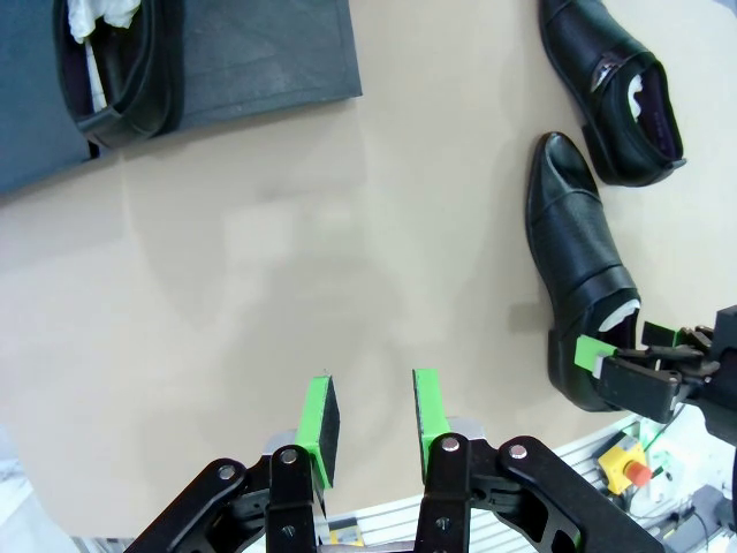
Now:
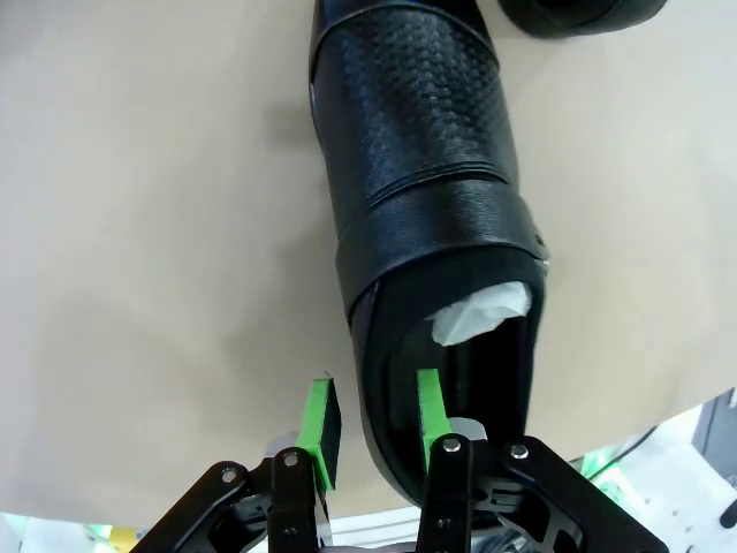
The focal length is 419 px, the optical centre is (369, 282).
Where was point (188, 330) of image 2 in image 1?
[466, 353]
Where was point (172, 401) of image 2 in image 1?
[450, 398]
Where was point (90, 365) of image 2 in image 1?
[400, 385]
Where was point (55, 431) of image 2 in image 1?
[357, 439]
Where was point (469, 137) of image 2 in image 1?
[607, 250]
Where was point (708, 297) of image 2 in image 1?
[704, 305]
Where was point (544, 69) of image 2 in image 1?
[613, 203]
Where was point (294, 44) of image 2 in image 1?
[514, 203]
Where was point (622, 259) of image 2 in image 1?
[654, 292]
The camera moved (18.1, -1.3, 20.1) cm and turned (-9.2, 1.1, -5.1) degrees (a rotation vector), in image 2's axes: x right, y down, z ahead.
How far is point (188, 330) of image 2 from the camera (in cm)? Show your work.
Same point in image 1: (466, 353)
Lens distortion: too large to triangulate
Depth by eye ≈ 20.8 cm
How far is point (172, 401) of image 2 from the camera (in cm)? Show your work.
Same point in image 1: (450, 398)
Lens distortion: too large to triangulate
Depth by eye ≈ 21.8 cm
